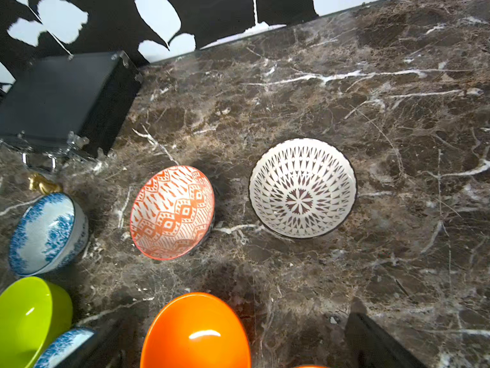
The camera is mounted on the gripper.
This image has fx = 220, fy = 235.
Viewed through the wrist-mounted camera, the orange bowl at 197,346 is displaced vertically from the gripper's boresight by 16.3 centimeters down.
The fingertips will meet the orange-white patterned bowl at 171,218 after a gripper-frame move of 9.9 centimeters left, 7.9 centimeters down and 20.8 centimeters forward.
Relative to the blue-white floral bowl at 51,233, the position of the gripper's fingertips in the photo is lower.
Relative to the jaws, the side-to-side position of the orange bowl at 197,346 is 4.8 centimeters left.
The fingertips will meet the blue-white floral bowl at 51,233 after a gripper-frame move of 31.4 centimeters left, 12.3 centimeters down and 23.3 centimeters forward.
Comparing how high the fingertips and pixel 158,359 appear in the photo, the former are higher.
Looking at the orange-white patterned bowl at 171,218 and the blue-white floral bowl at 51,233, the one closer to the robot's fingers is the orange-white patterned bowl.
